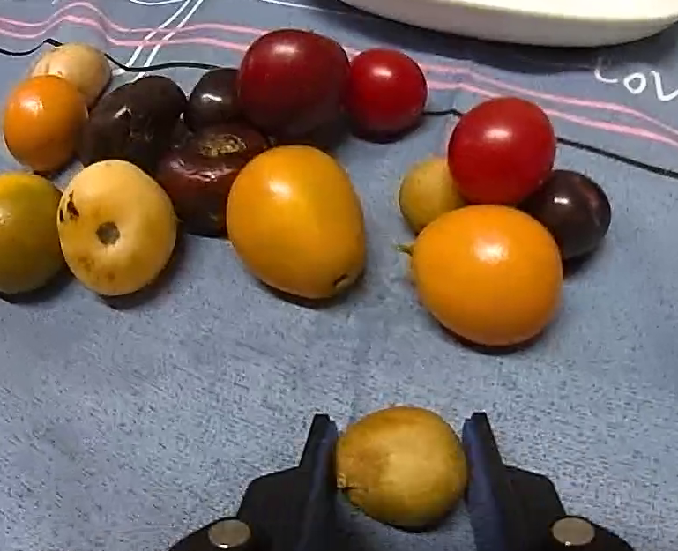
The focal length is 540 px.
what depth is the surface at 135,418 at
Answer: The camera is 13.1 centimetres from the surface at 135,418.
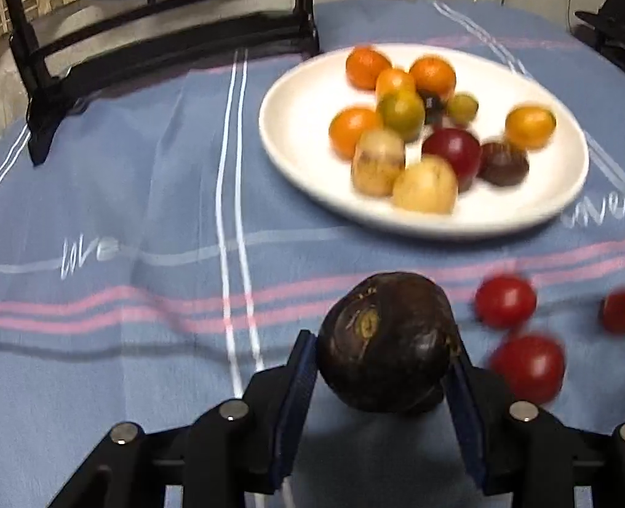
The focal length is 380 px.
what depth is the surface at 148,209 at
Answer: The camera is 25.9 centimetres from the surface at 148,209.
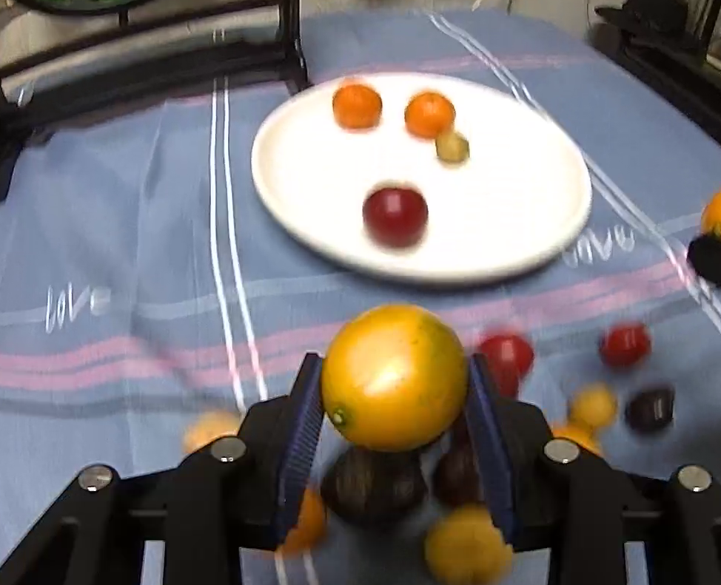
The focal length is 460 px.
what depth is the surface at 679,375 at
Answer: The camera is 23.0 centimetres from the surface at 679,375.
